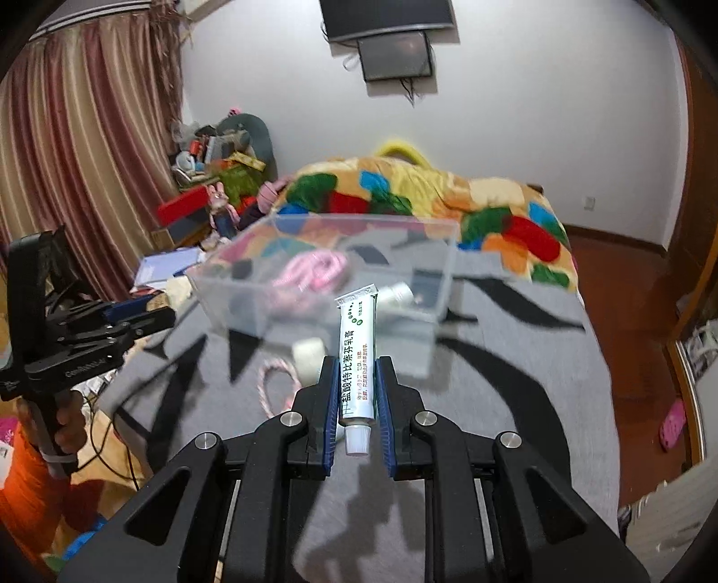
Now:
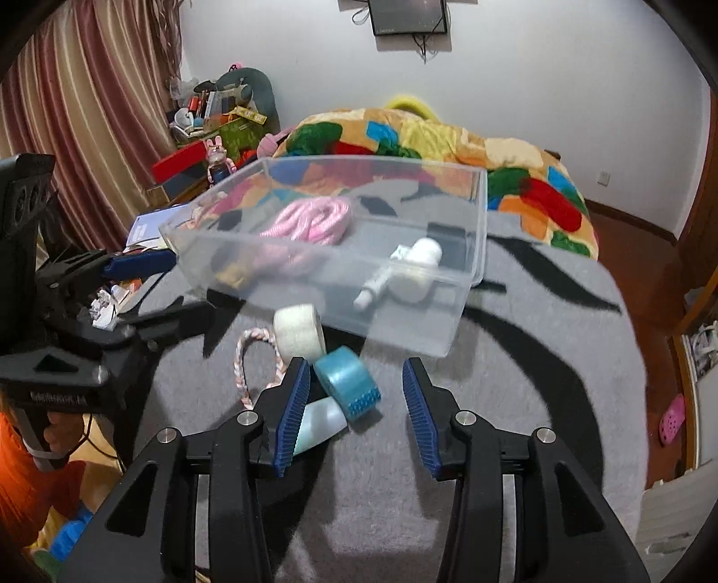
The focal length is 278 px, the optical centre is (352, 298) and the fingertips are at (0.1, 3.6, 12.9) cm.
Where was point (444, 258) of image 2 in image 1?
[425, 299]
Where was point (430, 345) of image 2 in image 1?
[413, 369]
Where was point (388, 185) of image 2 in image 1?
[380, 234]
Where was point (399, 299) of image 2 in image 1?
[387, 334]
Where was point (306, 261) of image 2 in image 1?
[313, 306]
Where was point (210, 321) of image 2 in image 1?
[233, 354]
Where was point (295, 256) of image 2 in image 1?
[304, 302]
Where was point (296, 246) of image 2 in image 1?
[304, 294]
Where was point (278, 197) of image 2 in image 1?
[283, 248]
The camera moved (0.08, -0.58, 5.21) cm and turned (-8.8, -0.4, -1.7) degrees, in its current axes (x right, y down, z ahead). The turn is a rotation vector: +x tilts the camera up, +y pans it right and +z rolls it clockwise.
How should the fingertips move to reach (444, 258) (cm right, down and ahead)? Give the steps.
Match in image 1: (425, 299)
Lens distortion: too large to triangulate
Estimated depth ≈ 23.6 cm
Right of the camera ≈ 8.2 cm
Down from the camera ≈ -3.5 cm
Offset = (right, down, depth) − fingertips = (8.2, -3.5, 23.6) − (0.1, 3.6, 12.9) = (8.1, -7.1, 10.7) cm
Between the fingers? no
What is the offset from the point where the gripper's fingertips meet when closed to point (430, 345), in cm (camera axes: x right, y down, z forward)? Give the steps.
Match in image 1: (413, 369)
Lens distortion: small
With the camera's turn undone = (413, 369) rotated by (8.8, 0.4, 1.7) degrees = (412, 327)
Shift in x = 412 − 430 = -18 px
Pixels from centre = 412 − 352 = 60 px
Depth = (focal length × move right − pixels from centre × move ahead) / shift = (278 × 0.08 − 60 × 5.21) / (-18) = (22.24 − 312.6) / (-18) = -290.36 / (-18) = 16.1 cm
Right of the camera ≈ 4.7 cm
Down from the camera ≈ 2.9 cm
Offset = (right, down, depth) − fingertips = (4.7, 2.9, 16.1) − (0.1, 3.6, 12.9) = (4.6, -0.7, 3.2) cm
Between the fingers? no
